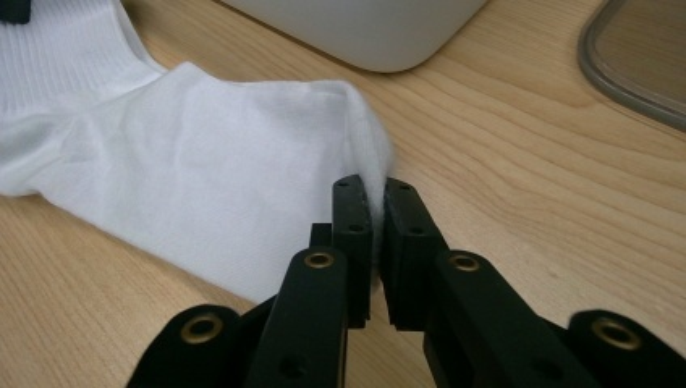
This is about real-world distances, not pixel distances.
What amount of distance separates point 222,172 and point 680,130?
0.19 meters

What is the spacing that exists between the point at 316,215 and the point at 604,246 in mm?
105

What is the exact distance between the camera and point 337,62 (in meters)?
0.18

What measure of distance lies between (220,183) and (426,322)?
0.10 metres

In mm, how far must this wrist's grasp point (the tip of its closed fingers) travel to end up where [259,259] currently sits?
40

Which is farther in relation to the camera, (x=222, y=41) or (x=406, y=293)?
(x=222, y=41)

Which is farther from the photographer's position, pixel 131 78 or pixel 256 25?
pixel 256 25

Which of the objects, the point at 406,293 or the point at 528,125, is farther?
the point at 528,125

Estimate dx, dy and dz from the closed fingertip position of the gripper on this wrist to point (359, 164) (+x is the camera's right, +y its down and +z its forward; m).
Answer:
(-0.003, -0.017, 0.007)

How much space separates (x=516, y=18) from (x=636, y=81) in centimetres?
6.7

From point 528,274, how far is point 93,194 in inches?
6.81

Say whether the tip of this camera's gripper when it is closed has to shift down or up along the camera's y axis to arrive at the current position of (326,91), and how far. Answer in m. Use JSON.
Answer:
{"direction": "up", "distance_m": 0.050}

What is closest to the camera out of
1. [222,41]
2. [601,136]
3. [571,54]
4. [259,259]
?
[259,259]

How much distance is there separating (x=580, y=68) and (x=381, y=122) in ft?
0.33

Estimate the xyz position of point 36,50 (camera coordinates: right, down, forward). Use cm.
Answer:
(-16.1, -7.5, 18.4)

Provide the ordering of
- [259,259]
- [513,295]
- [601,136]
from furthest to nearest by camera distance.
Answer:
[601,136] > [259,259] > [513,295]

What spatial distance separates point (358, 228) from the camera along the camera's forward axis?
0.08 metres

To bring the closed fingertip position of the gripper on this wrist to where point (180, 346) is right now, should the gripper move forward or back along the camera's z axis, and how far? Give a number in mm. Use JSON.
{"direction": "back", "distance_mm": 59}

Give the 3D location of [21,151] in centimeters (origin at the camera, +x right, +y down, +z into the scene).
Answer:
(-14.8, -2.0, 16.2)

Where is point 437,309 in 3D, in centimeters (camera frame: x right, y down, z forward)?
(2.0, 2.4, 7.2)

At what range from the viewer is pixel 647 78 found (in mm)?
156

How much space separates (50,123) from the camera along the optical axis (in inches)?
6.61

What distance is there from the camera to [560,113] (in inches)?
6.16

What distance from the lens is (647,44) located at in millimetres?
167

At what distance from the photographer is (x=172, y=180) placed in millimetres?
145

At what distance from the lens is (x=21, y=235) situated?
14.9cm

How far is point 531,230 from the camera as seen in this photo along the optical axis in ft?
0.43
